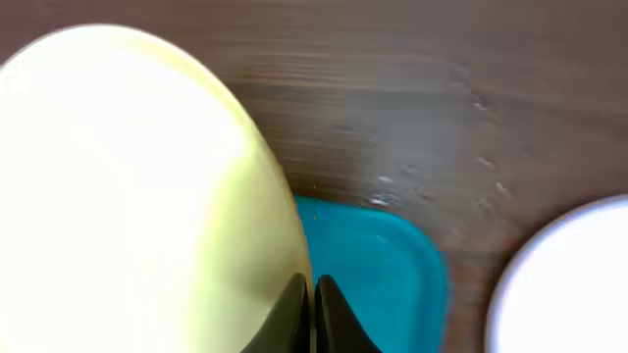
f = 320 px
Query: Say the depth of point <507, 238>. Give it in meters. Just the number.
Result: 0.210
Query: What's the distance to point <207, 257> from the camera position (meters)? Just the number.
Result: 0.111
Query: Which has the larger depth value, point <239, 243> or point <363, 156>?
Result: point <363, 156>
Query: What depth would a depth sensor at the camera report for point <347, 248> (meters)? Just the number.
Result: 0.221
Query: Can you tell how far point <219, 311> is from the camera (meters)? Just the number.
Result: 0.112
